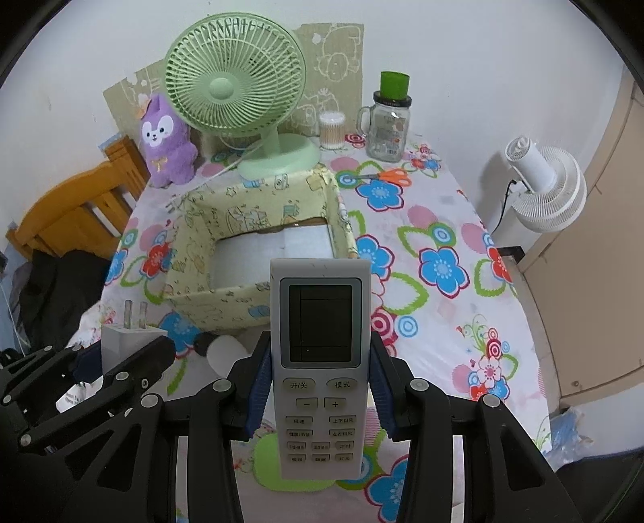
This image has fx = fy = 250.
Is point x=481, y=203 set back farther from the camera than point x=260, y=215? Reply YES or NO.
YES
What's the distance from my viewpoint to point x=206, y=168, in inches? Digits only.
19.1
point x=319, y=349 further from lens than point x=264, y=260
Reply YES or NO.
NO
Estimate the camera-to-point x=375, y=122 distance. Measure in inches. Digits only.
15.3
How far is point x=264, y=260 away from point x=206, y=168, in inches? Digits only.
12.8
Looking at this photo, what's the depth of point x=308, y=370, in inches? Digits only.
4.0
